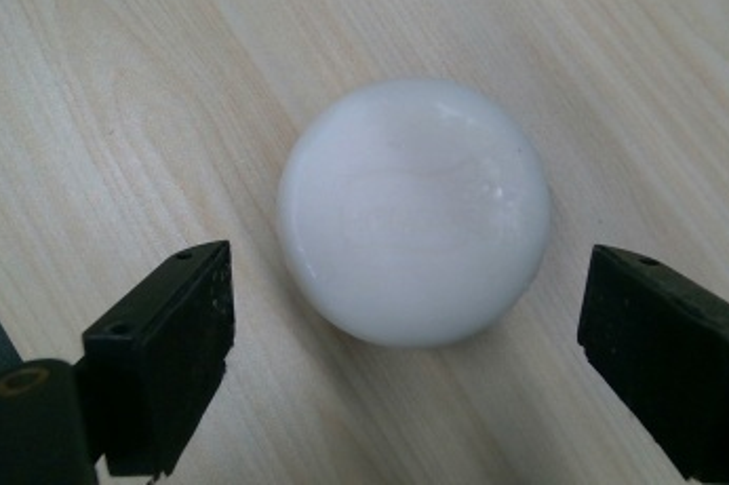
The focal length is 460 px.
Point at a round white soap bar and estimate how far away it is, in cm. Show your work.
Position in the image: (414, 192)
Edge pixels: (281, 212), (548, 212)
Size in the image = 548 - 281 = 267 px
Physical size ≈ 6.1 cm
Depth = focal length × physical size / size in the image = 460 × 6.1 / 267 = 10.5 cm
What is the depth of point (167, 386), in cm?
6.8
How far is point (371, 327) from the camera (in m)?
0.103
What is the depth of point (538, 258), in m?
0.104
